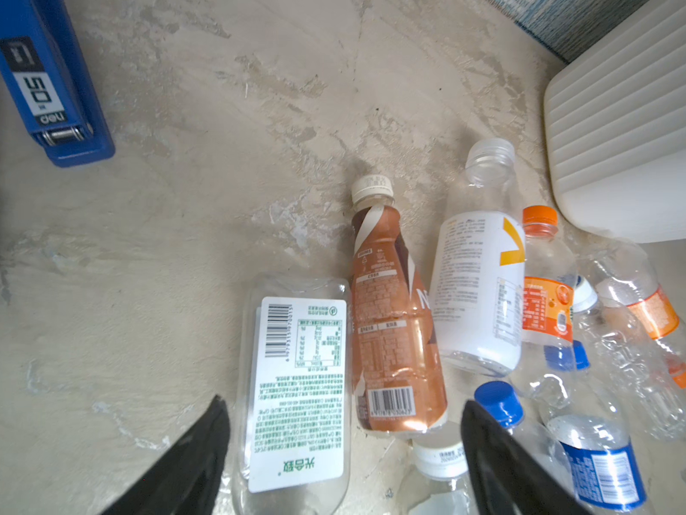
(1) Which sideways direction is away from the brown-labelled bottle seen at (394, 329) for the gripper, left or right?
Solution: left
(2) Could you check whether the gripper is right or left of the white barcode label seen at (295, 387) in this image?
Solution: right
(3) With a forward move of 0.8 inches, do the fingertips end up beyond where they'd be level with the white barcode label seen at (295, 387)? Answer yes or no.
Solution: no
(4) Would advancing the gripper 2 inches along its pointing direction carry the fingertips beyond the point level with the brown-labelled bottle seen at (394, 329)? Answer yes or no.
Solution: no
